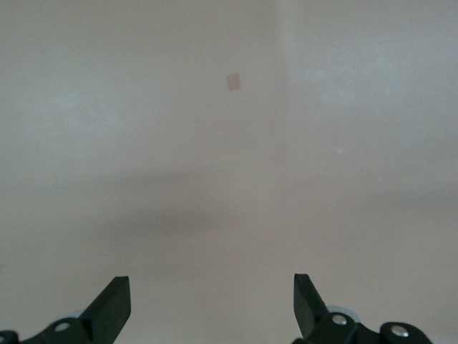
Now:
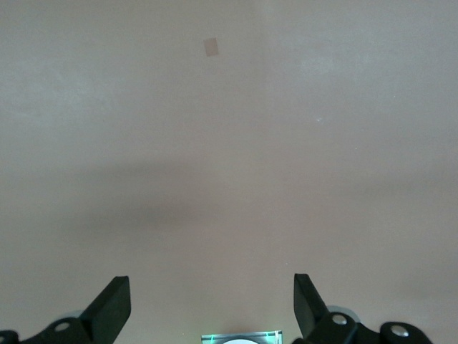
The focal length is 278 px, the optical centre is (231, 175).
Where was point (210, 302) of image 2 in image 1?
[230, 331]
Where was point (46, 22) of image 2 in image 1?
[82, 63]
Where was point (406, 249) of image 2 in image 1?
[435, 283]
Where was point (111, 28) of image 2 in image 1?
[140, 66]
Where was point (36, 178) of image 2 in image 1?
[67, 205]
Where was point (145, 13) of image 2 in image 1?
[172, 52]
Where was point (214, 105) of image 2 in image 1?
[236, 137]
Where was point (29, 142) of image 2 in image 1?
[62, 171]
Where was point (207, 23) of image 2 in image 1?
[229, 60]
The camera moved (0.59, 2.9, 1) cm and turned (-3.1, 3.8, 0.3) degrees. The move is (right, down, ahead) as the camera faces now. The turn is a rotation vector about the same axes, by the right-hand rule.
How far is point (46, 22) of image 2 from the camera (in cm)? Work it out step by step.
In image 1: (82, 63)
Lens distortion: small
Corrected for the turn = (82, 63) rotated by (3.1, -3.8, -0.3) degrees = (53, 41)
Disparity in y = 41 - 22 = 19 px
Pixels from centre = 41 - 175 = -134 px
Depth = (focal length × move down - pixels from centre × move ahead) / disparity = (278 × 2.9 - (-134) × 1) / 19 = (806.2 - (-134)) / 19 = 940.2 / 19 = 49.5 cm
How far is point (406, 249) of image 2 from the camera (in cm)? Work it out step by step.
In image 1: (435, 283)
Lens distortion: small
Corrected for the turn = (435, 283) rotated by (3.1, -3.8, -0.3) degrees = (405, 261)
Disparity in y = 261 - 249 = 12 px
Pixels from centre = 261 - 175 = 86 px
Depth = (focal length × move down - pixels from centre × move ahead) / disparity = (278 × 2.9 - 86 × 1) / 12 = (806.2 - 86) / 12 = 720.2 / 12 = 60.0 cm
